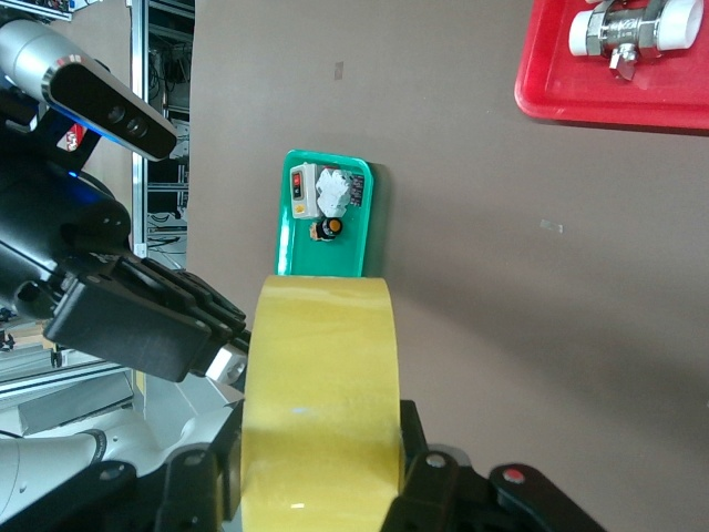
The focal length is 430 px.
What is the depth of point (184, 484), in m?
0.105
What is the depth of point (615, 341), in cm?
47.2
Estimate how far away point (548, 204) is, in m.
0.514
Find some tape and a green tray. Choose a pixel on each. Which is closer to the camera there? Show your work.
Tape: pixel (321, 438), depth ≈ 13.0 cm
Green tray: pixel (338, 257), depth ≈ 79.1 cm
Depths: 13.0 < 79.1
Closer to the camera: tape
